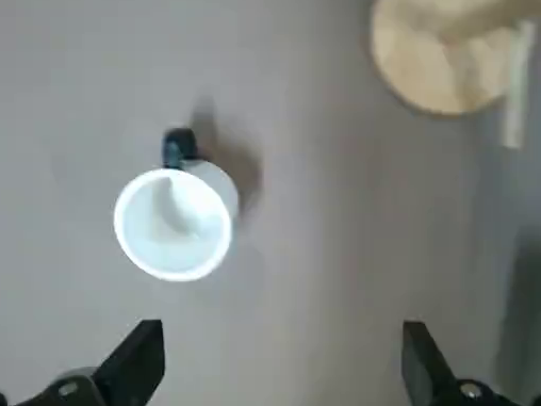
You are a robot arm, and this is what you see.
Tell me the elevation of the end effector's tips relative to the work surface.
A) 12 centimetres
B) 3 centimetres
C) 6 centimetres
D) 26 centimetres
D) 26 centimetres
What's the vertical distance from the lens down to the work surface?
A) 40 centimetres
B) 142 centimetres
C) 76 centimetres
A) 40 centimetres
